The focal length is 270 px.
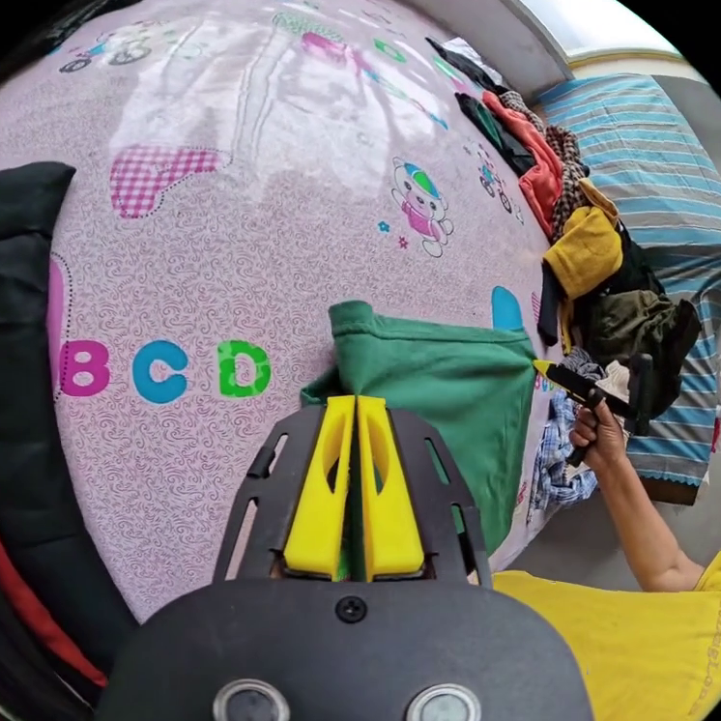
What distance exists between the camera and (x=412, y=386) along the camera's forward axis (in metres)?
0.258

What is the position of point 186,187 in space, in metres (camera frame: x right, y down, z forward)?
(-0.131, -0.142, 0.166)

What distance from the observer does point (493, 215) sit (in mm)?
446

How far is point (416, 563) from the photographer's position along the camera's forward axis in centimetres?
5.4

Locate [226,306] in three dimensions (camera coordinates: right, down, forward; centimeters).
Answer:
(-9.2, -4.0, 17.6)

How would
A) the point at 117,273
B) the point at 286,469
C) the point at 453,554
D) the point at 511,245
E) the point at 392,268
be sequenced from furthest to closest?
1. the point at 511,245
2. the point at 392,268
3. the point at 117,273
4. the point at 286,469
5. the point at 453,554

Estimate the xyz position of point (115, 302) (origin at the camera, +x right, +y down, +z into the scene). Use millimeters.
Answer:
(-164, -48, 138)

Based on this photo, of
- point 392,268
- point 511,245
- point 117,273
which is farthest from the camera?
point 511,245

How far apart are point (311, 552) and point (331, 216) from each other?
26.0 centimetres

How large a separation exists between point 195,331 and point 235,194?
0.118m

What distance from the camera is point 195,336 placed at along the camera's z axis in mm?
163

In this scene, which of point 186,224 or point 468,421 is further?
point 468,421

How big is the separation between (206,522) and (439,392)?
23.8 centimetres

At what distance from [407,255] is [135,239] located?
25.6cm

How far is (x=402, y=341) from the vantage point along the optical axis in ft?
0.831

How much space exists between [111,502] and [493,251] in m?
0.574

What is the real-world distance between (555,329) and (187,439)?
0.674 metres

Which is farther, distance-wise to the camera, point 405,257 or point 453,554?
point 405,257

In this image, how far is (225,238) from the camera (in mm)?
179

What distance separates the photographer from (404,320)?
26.2 centimetres

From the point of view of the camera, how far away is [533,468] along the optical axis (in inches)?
19.20

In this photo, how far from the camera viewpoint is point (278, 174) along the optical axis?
21.0 cm

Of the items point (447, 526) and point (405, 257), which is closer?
point (447, 526)
